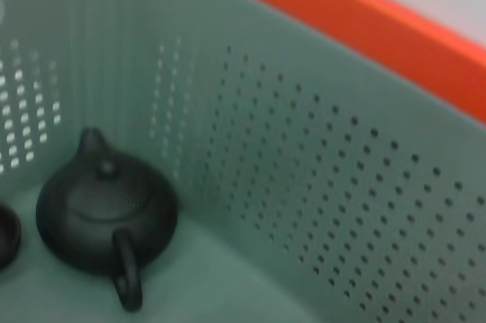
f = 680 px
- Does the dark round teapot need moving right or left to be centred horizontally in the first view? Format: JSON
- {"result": "right"}
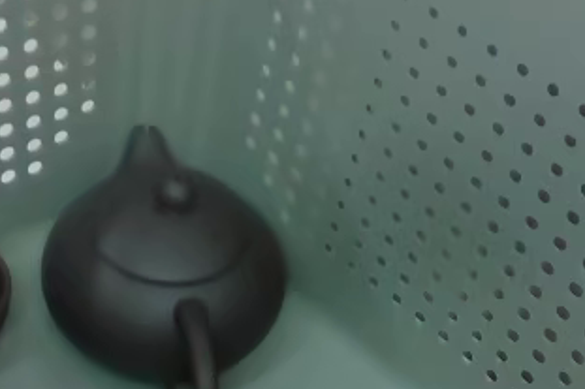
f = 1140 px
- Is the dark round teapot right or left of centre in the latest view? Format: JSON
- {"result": "left"}
